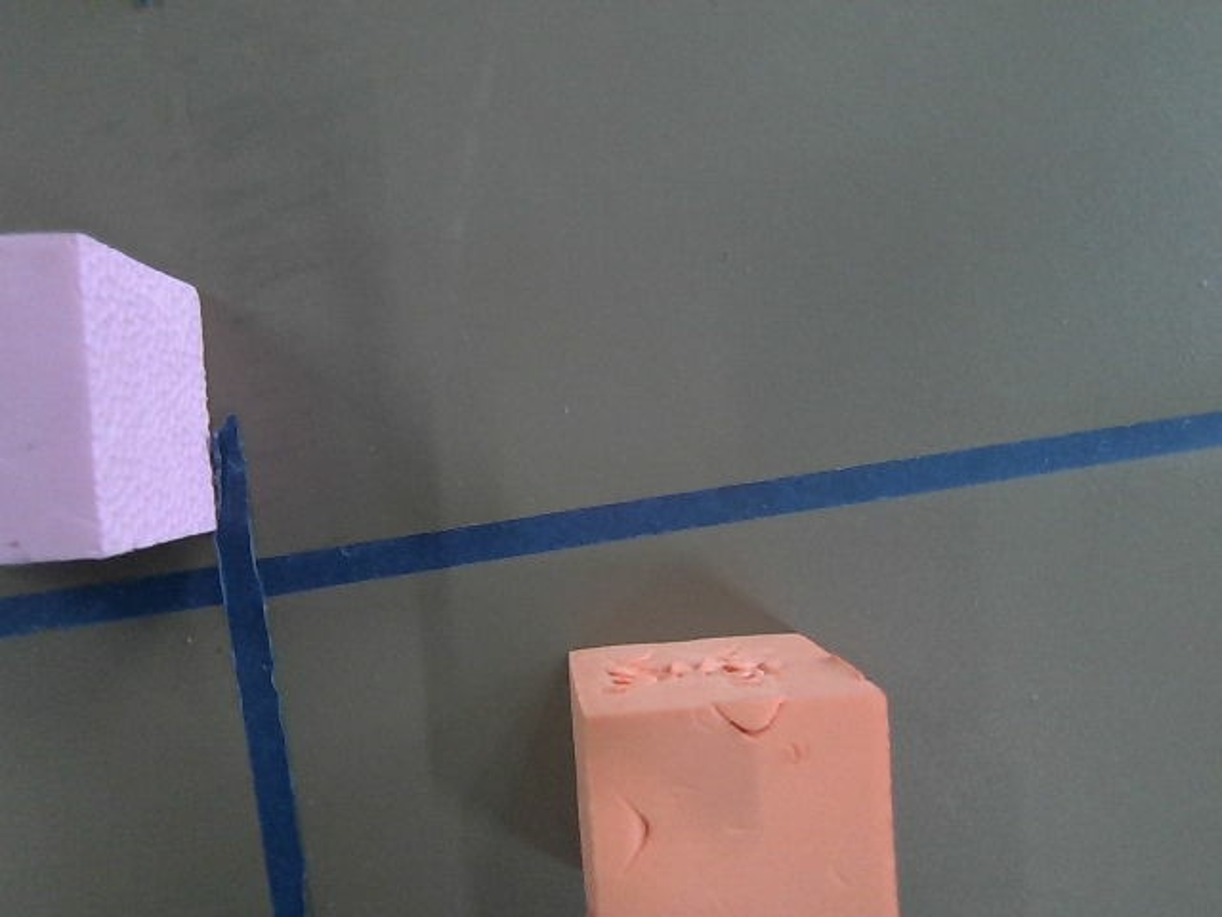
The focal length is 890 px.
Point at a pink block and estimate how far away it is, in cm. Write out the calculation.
Pixel: (104, 402)
Endpoints: (107, 247), (107, 554)
Apparent span = 554 - 247 = 307 px
Actual span ~ 5.9 cm
Distance from the camera = focal length * actual span / apparent span = 890 * 5.9 / 307 = 17.1 cm
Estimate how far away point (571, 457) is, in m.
0.232
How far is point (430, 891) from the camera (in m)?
0.228
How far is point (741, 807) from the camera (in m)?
0.175
